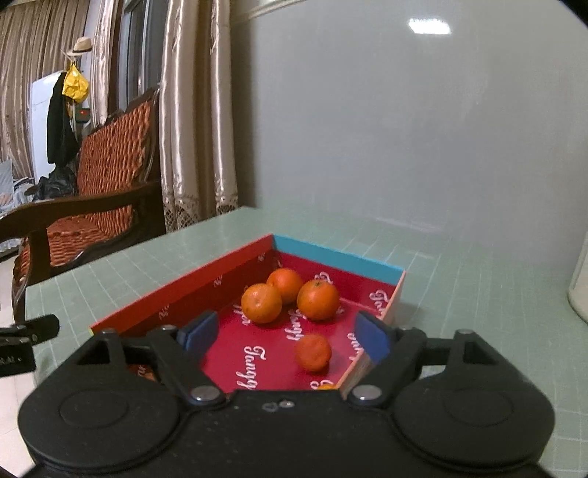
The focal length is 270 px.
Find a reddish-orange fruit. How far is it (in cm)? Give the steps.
Pixel: (286, 281)
Opposite edges: (275, 270), (297, 296)
Size in pixels = √((297 - 275)² + (296 - 270)²) = 34 px
Physical size ≈ 3.5 cm
Distance = focal length × physical size / size in pixels = 270 × 3.5 / 34 = 27.8 cm
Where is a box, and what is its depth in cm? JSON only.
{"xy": [250, 356], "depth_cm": 22.4}
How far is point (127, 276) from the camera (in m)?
0.348
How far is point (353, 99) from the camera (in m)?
0.466
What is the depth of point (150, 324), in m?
0.211
